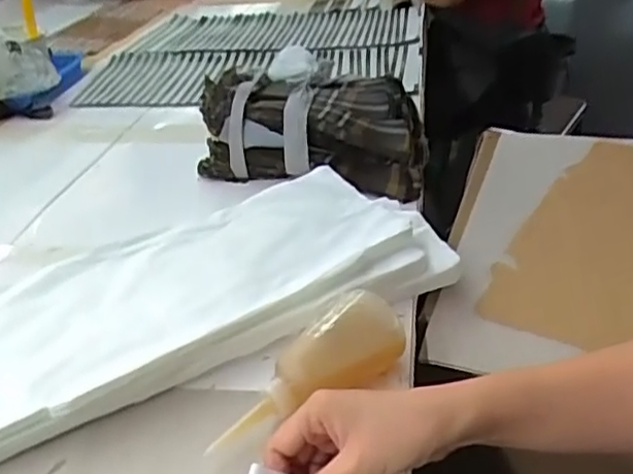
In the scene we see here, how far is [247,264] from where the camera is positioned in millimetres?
602

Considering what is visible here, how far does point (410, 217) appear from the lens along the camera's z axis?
663 mm

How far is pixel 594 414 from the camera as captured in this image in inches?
16.56

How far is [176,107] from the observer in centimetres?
110.0

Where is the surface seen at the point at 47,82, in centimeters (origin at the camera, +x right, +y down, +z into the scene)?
(-42.6, -24.5, 106.2)

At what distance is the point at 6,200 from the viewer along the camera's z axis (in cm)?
92.3

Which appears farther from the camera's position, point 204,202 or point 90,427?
point 204,202

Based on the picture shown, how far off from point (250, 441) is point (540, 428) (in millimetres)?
204

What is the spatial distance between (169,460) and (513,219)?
55.2cm

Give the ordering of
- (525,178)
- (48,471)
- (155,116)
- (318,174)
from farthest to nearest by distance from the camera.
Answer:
(155,116), (525,178), (318,174), (48,471)

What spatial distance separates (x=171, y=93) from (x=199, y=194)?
30.7 cm

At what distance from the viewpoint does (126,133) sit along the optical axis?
105.5cm

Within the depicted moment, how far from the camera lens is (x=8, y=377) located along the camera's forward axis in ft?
1.876

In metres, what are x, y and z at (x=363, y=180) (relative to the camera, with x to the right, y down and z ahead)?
(0.054, -0.065, 0.777)

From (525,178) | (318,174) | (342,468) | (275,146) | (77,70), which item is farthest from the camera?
(77,70)

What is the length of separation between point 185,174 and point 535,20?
1282 millimetres

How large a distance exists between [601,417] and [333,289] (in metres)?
0.241

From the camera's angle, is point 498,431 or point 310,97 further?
point 310,97

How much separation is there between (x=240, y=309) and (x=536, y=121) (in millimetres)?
1438

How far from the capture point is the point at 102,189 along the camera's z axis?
915 millimetres

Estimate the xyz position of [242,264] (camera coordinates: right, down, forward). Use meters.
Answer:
(-0.066, 0.025, 0.602)

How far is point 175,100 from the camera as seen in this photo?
1101 mm

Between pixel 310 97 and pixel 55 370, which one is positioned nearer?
pixel 55 370
